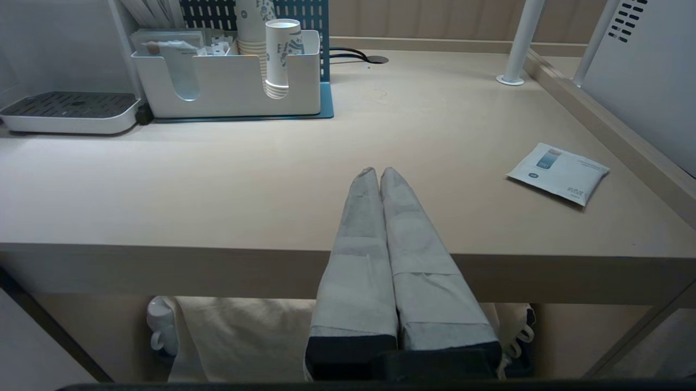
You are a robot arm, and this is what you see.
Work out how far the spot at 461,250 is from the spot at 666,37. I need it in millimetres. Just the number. 466
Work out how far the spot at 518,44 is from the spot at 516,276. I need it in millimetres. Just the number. 531
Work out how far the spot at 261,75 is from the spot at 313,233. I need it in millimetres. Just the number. 300
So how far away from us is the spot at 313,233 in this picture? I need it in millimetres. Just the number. 393
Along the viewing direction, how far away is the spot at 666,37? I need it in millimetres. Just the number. 509
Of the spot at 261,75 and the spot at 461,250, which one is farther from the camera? spot at 261,75
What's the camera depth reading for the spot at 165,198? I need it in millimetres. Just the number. 437
